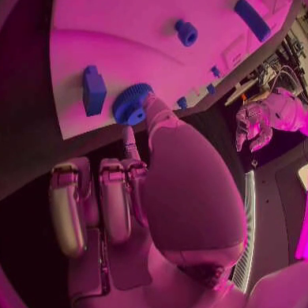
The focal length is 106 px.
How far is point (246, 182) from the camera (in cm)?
189.1
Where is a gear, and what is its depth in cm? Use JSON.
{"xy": [133, 104], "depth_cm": 11.5}
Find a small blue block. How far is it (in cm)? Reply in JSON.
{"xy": [94, 90], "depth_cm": 5.7}
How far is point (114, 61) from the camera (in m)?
0.07
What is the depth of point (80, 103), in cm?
8.3
